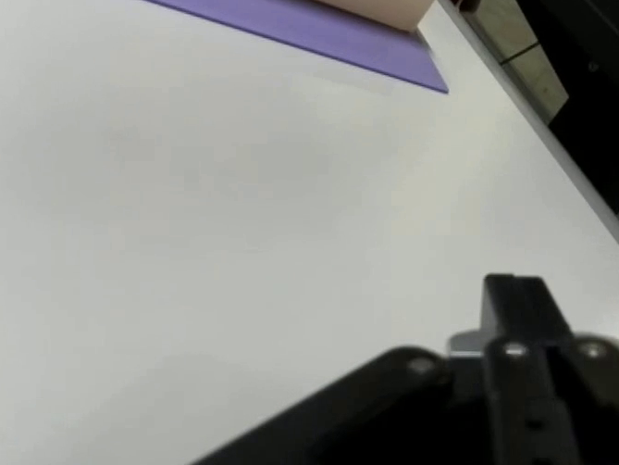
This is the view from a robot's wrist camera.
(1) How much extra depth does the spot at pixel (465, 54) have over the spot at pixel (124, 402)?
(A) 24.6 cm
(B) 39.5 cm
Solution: (A)
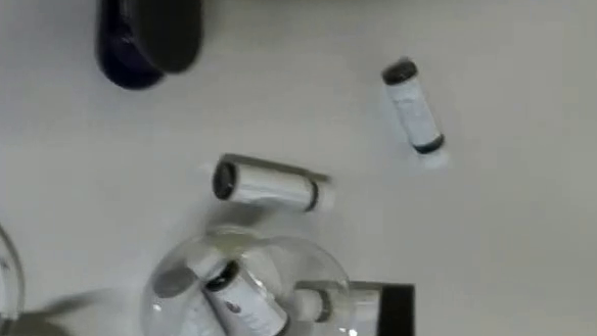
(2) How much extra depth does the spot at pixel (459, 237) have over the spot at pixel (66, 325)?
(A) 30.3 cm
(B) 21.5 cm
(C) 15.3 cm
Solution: (C)
